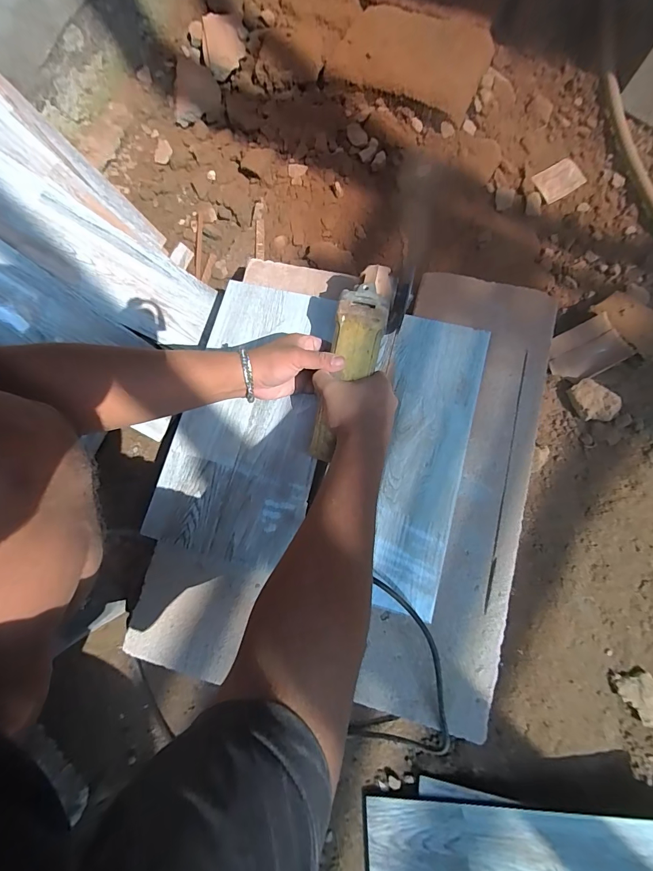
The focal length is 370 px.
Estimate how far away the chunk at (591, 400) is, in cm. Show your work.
Edges: (569, 400), (621, 400)
Actual size: about 8.0 cm
Apparent size = 621 - 569 = 52 px
Depth = focal length * actual size / apparent size = 370 * 8.0 / 52 = 56.9 cm
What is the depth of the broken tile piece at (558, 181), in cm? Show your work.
Edges: (539, 193), (578, 167)
Actual size: about 8.3 cm
Apparent size = sqrt((578 - 539)^2 + (193 - 167)^2) = 47 px
Depth = focal length * actual size / apparent size = 370 * 8.3 / 47 = 65.3 cm
